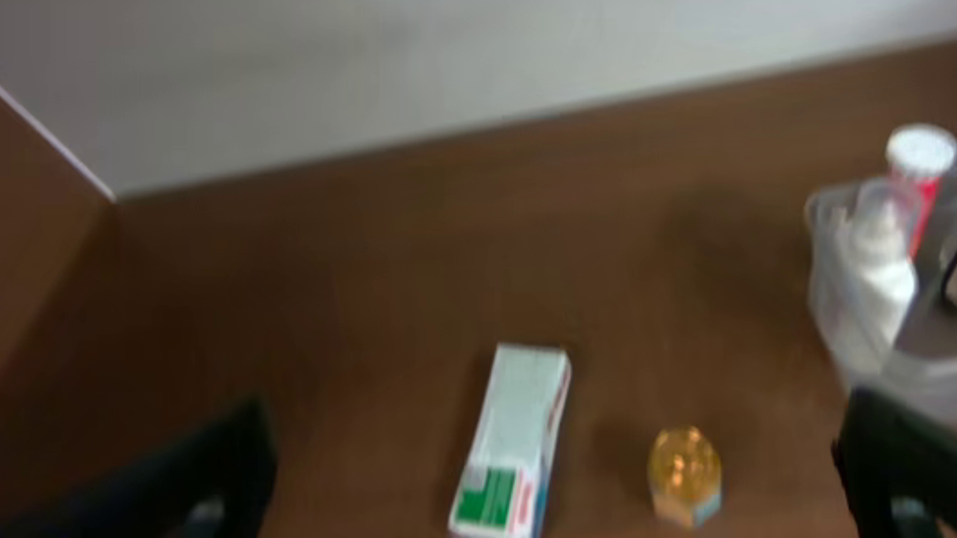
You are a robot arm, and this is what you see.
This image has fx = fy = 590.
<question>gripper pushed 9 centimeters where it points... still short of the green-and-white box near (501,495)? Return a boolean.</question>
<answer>true</answer>
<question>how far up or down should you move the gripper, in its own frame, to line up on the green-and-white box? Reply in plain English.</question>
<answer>In the gripper's frame, the green-and-white box sits relative to its pointing line, up or down, at 23.6 centimeters down.</answer>
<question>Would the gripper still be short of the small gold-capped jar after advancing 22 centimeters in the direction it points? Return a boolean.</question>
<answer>false</answer>
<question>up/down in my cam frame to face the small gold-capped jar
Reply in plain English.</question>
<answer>Going by the hand-eye camera, the hand must shift toward the small gold-capped jar down.</answer>
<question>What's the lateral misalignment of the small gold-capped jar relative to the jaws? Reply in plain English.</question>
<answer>The TCP must translate sideways to align with the small gold-capped jar, by 7.0 centimeters right.</answer>
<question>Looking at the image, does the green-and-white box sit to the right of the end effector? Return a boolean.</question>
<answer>false</answer>
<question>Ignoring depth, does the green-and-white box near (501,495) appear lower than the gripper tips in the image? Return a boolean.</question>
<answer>True.</answer>
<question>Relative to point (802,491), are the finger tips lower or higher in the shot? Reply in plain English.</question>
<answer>The finger tips are higher in the shot.</answer>
